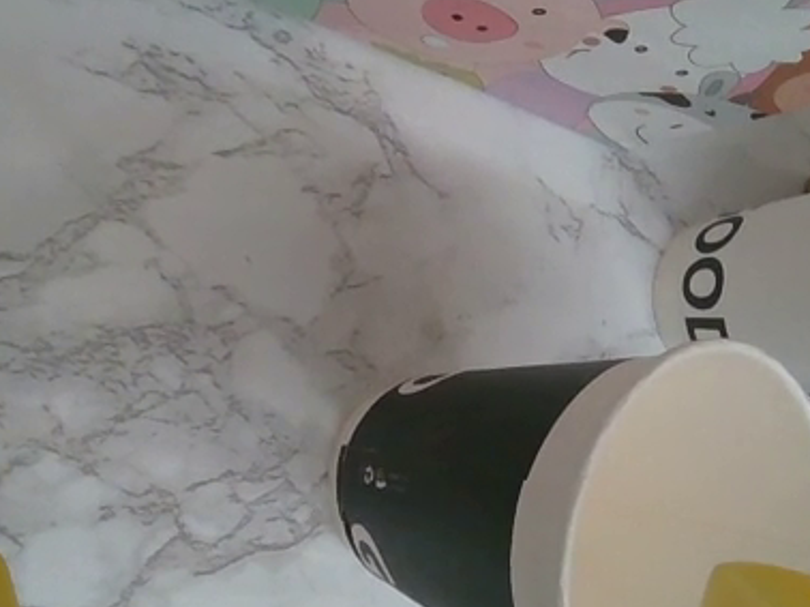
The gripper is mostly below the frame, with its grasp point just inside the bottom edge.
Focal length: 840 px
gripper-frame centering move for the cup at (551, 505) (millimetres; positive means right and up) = (36, -30)
